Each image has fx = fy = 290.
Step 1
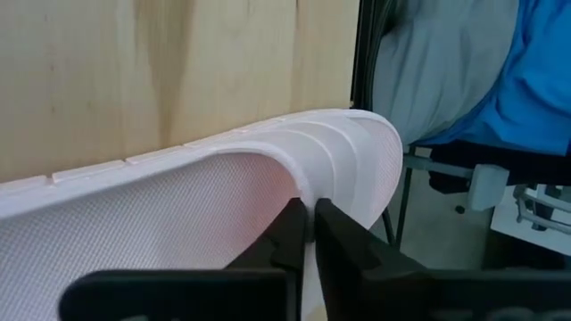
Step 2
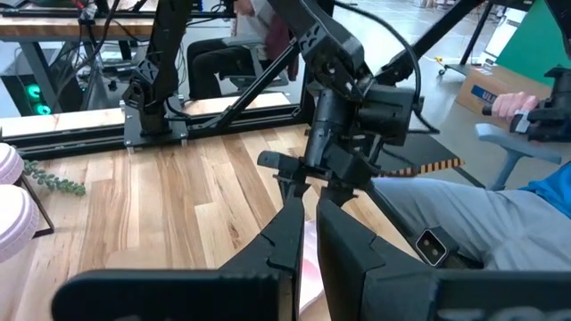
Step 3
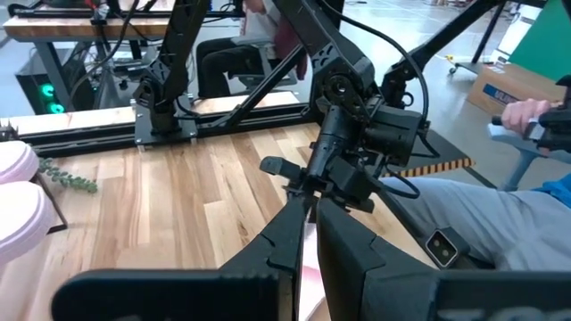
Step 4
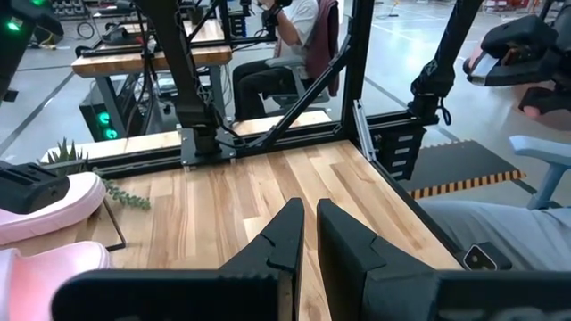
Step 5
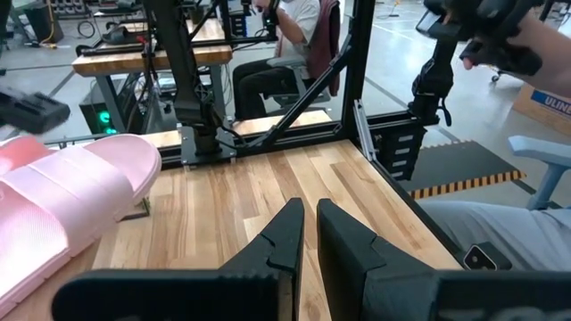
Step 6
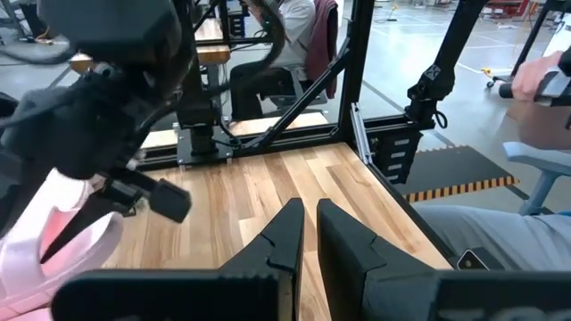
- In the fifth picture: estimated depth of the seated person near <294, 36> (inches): 72
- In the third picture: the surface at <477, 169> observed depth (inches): 90
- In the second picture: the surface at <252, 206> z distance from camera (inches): 20
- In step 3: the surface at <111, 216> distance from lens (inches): 19
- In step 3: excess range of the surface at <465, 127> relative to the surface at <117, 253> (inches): 94
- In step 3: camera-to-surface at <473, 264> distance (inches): 17
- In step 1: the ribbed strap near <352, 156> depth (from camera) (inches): 6
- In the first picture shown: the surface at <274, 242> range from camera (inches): 3
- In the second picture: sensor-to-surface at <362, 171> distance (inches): 15
